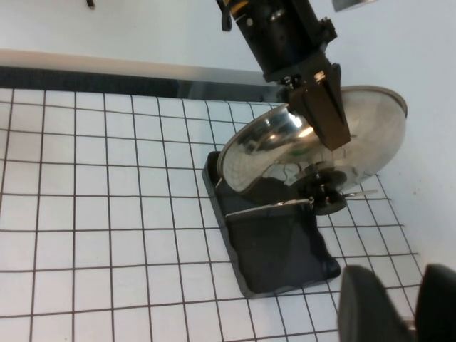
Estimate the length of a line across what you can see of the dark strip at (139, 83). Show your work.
Physical span ≈ 3.0 cm
Endpoints: (139, 94), (140, 76)
Apparent span = sqrt((140 - 139)^2 + (94 - 76)^2) = 18 px
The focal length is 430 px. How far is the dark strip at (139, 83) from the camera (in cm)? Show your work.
Distance from the camera = focal length * physical span / apparent span = 430 * 3.0 / 18 = 71.7 cm
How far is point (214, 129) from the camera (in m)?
0.700
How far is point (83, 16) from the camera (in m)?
0.704
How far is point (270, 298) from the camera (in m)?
0.555
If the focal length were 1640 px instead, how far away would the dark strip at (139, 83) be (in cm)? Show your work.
Distance from the camera = focal length * physical span / apparent span = 1640 * 3.0 / 18 = 273.3 cm
